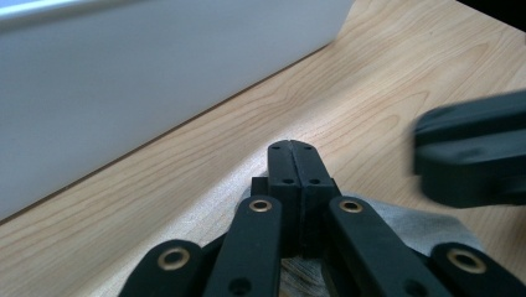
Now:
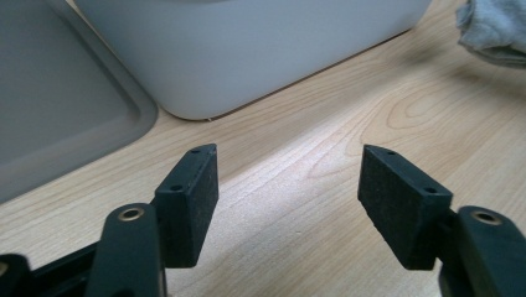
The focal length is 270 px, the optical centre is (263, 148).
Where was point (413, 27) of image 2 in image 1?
[331, 42]
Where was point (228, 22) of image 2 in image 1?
out of view
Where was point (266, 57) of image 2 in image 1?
[27, 146]
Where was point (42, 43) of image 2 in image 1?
out of view
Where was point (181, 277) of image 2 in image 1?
out of view
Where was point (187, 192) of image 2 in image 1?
on the gripper
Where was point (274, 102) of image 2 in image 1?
[92, 190]
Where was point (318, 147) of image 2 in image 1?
hidden
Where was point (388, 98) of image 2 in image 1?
hidden
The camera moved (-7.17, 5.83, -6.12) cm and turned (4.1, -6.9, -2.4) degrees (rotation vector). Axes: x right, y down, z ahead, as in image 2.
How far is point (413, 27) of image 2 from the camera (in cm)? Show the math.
Match in image 1: (331, 42)
Lens distortion: small
With the camera's turn undone = (331, 42) rotated by (-4.1, 6.9, 2.4) degrees = (369, 64)
Parallax in x = 369 − 413 = -44 px
Pixels from centre = 369 − 263 = 106 px
Depth = (focal length × move right − pixels from centre × move ahead) ÷ parallax = (270 × (-7.17) − 106 × (-6.12)) ÷ (-44) = (-1935.9 − (-648.72)) ÷ (-44) = -1287.18 ÷ (-44) = 29.3 cm
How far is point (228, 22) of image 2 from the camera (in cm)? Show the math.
Match in image 1: out of view, so can't triangulate
Estimated depth ≈ 12.9 cm
